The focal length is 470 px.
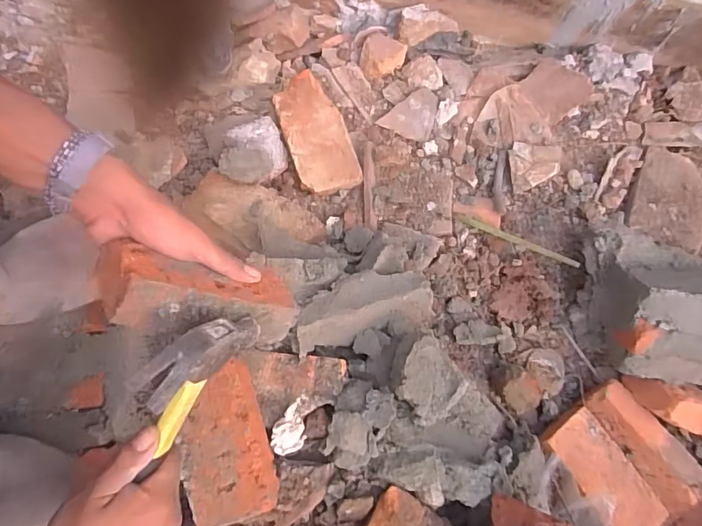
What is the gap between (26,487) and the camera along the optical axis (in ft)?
1.375

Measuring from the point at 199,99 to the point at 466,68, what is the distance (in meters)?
0.441

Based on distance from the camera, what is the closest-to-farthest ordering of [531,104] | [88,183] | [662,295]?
[88,183] < [662,295] < [531,104]

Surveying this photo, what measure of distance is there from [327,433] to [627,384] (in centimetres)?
40.2

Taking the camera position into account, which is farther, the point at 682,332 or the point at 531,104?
the point at 531,104

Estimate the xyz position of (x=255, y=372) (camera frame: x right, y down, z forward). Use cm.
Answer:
(-11.0, 12.6, 54.6)

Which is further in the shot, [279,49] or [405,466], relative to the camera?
[279,49]

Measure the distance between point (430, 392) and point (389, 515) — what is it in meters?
0.128

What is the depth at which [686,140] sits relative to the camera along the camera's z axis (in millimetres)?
741

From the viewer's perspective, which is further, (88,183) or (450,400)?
(450,400)

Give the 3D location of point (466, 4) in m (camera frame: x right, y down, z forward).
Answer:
(0.185, -0.412, 0.751)

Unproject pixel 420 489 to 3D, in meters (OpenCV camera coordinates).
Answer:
(0.072, 0.233, 0.489)

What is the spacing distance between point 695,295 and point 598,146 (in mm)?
287

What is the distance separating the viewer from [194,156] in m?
0.740

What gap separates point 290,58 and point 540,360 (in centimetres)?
61.2

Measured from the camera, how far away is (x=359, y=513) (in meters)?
0.485

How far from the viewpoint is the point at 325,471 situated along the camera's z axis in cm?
50.8

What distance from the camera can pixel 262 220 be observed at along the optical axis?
0.626 meters

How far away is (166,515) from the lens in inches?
13.74

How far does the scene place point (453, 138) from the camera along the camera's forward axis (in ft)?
2.418

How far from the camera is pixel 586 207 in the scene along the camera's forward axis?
2.310ft

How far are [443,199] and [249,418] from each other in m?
0.411

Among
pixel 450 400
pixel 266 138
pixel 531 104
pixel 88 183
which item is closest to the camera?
pixel 88 183
